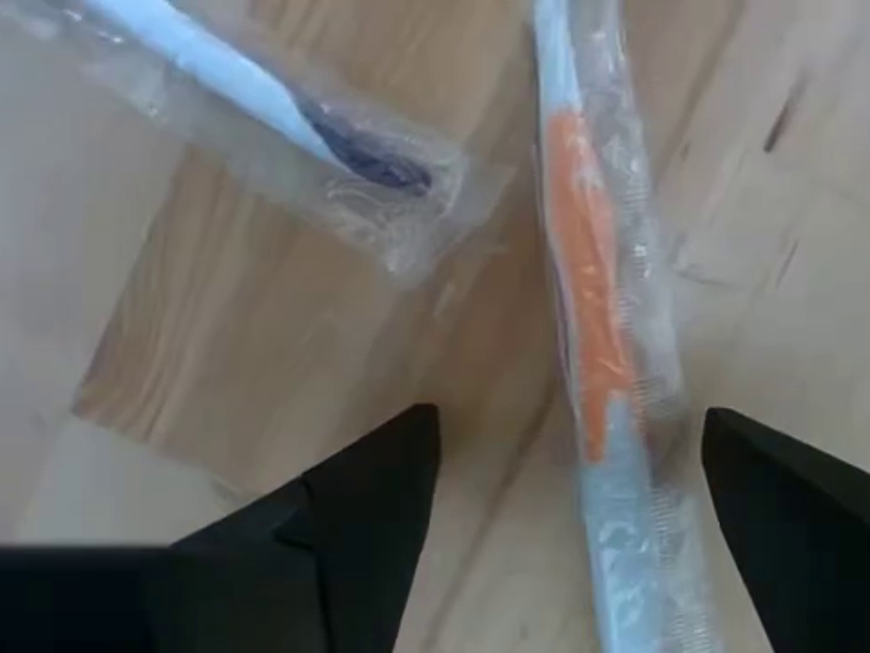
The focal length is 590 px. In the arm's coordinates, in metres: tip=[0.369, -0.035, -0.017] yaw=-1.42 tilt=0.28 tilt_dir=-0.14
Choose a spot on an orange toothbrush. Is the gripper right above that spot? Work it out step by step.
Orange toothbrush: at (593, 311)
Spot straight below the gripper: (573, 428)
Error right in the picture ≈ 0.002 m
Error up in the picture ≈ 0.022 m
Picture right, in the arm's axes = (cos(yaw), sin(yaw)) = (cos(-1.42), sin(-1.42)) = (0.150, -0.989)
Picture up, in the arm's axes = (-sin(yaw), cos(yaw)) = (0.989, 0.150)
Move = error right × picture right + error up × picture up = 0.002 × (0.150, -0.989) + 0.022 × (0.989, 0.150) = (0.022, 0.001) m
New position = tip + move = (0.369, -0.035) + (0.022, 0.001) = (0.391, -0.034) m
Distance to move = √(0.022² + 0.001²) = 0.022 m
Lined up (within 0.02 m)? 0.022 ≥ 0.02, so no
